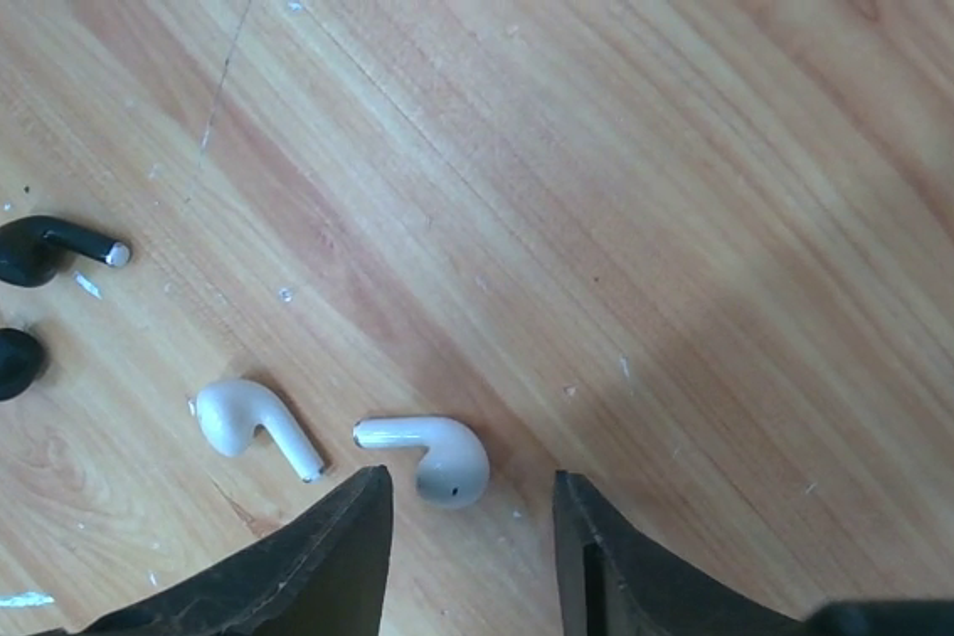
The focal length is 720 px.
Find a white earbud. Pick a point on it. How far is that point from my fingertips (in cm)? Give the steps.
Where the fingertips would meet: at (472, 487), depth: about 14.9 cm
White earbud: at (238, 408), depth: about 15.9 cm
Ahead = object depth - fingertip depth = 15.9 - 14.9 = 1.0 cm
Right of the fingertips: about -5.2 cm
Down from the fingertips: about -1.6 cm
Straight-line distance = sqrt(ahead^2 + right^2 + down^2) = sqrt(1.0^2 + (-5.2)^2 + (-1.6)^2) = 5.5 cm
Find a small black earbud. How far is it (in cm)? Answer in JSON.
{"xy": [5, 360], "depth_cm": 17.5}
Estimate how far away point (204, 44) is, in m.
0.146
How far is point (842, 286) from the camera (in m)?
0.126
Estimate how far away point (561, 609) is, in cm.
14.6
